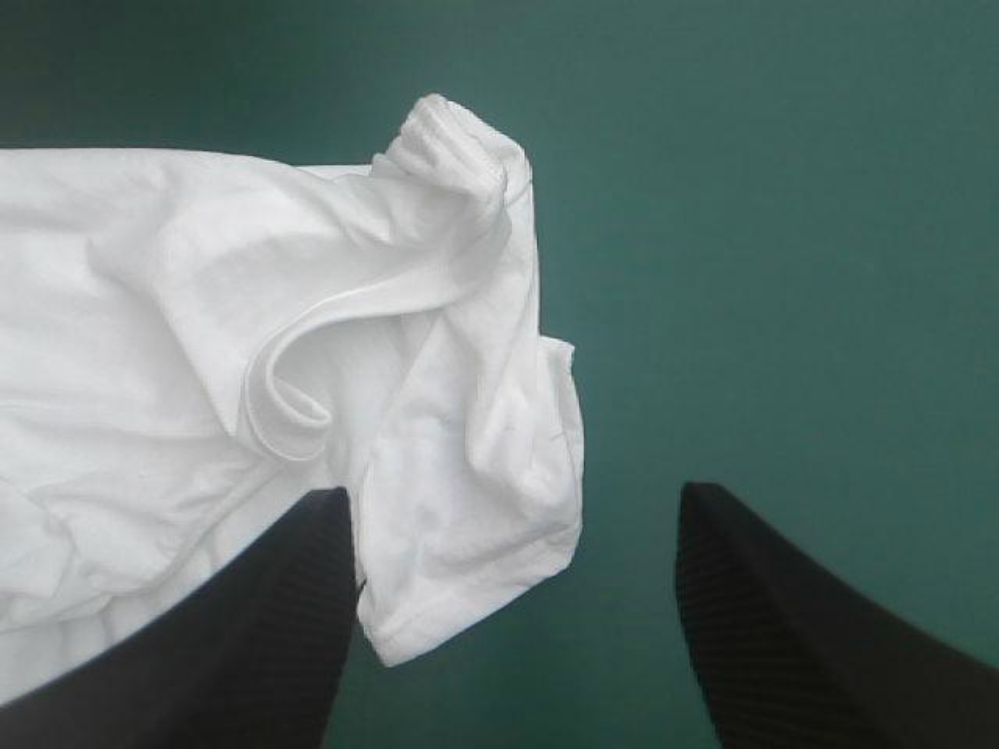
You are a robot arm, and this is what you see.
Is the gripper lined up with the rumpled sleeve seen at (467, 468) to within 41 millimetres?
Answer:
no
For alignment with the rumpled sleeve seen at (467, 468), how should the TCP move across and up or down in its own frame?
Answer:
left: 1.5 centimetres, down: 9.3 centimetres
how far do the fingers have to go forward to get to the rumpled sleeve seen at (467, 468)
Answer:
approx. 18.1 centimetres
